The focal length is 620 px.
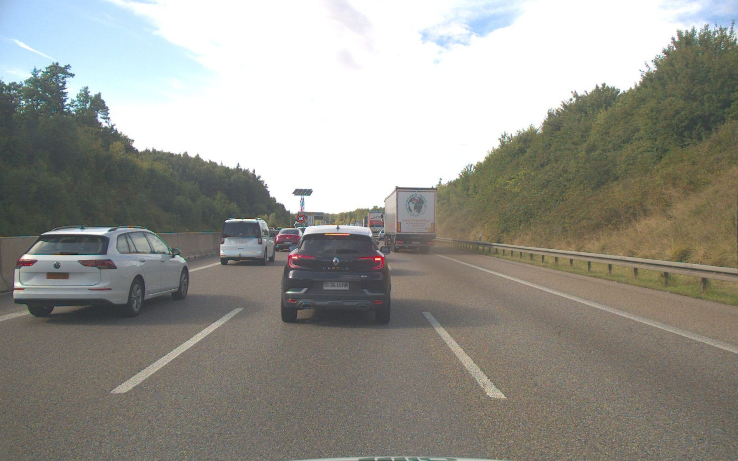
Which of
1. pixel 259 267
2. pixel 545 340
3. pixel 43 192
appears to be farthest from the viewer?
pixel 43 192

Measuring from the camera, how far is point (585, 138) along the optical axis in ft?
186

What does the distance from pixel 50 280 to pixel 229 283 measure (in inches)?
311

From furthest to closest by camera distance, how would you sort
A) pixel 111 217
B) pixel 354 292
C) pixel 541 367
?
pixel 111 217
pixel 354 292
pixel 541 367

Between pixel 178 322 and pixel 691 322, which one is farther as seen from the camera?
pixel 691 322

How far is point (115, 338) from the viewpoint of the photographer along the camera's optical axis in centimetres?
860

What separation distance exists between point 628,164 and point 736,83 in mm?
8306

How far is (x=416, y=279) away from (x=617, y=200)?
21.6m

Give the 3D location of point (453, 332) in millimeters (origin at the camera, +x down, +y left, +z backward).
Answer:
(1527, -1199, -9447)

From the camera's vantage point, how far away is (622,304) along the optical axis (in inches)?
518

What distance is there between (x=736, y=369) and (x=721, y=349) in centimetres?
128

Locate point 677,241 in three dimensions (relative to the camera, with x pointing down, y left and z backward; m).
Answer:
(0.56, -12.09, -24.79)

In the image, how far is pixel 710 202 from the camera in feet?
85.8

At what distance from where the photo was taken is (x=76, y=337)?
8629mm

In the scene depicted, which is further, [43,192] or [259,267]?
[43,192]

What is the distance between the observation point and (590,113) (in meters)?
59.8

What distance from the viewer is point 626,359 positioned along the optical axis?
746 cm

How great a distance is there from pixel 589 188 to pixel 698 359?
123 feet

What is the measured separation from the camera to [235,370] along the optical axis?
22.2ft

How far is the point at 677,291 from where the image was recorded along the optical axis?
16540 mm

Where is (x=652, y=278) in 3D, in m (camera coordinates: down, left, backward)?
(1.77, -9.98, -22.33)

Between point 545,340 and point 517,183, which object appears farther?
point 517,183

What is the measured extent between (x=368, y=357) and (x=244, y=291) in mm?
8263
